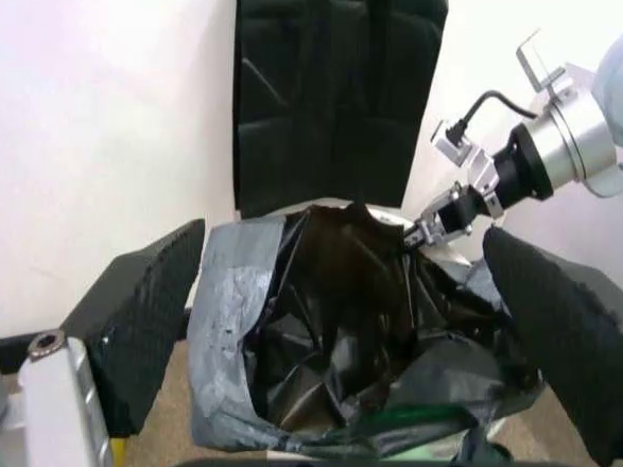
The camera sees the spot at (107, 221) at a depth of 48cm.
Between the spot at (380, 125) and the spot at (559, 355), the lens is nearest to the spot at (559, 355).
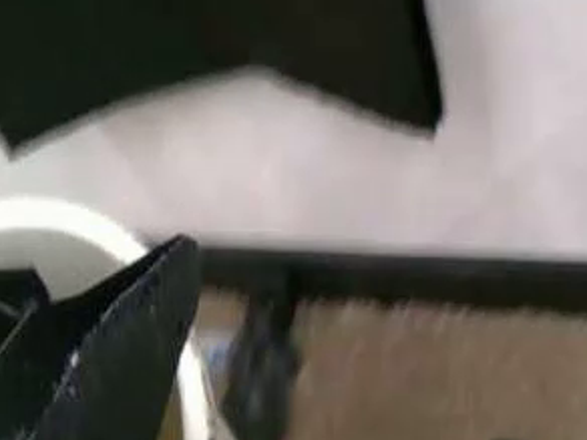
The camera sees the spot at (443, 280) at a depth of 52cm.
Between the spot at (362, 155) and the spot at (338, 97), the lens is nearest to the spot at (338, 97).
